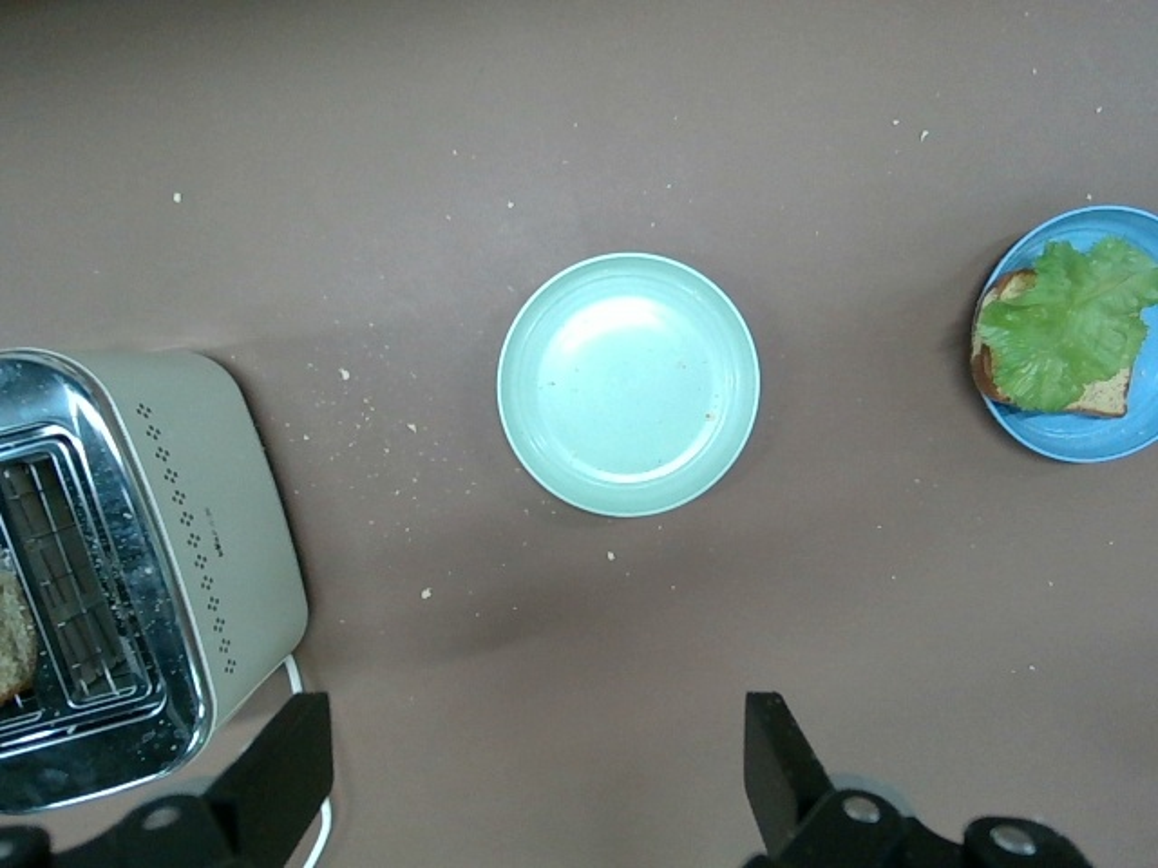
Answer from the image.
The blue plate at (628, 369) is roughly 198 mm across.
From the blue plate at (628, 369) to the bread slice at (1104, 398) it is 371 mm.
